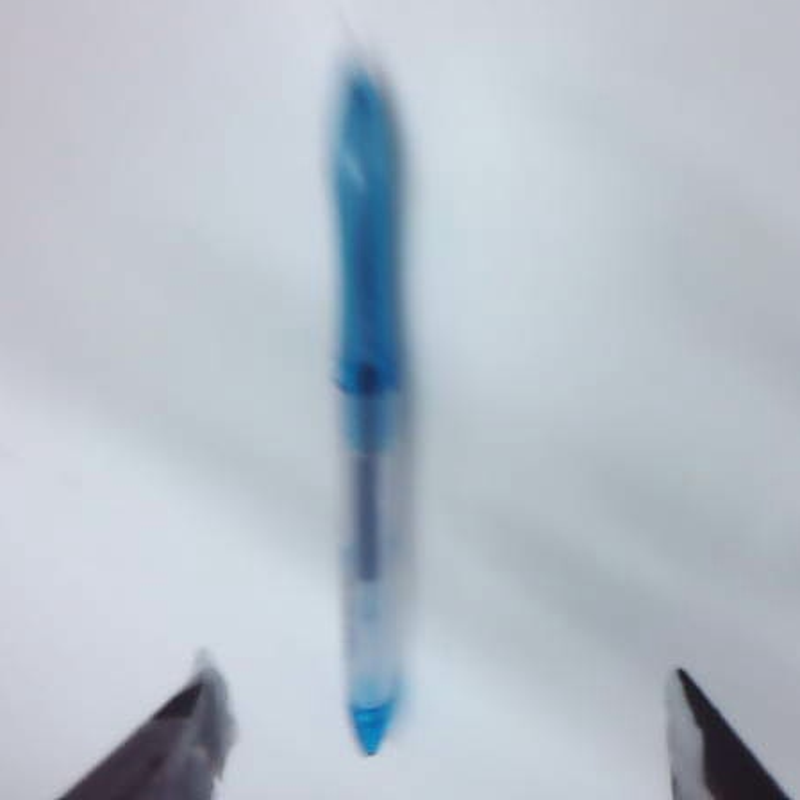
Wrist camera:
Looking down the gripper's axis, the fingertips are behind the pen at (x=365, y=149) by 8 cm.
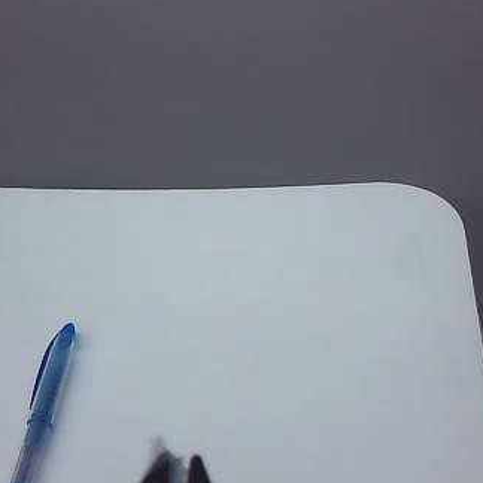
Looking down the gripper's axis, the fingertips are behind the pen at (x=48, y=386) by 19 cm.
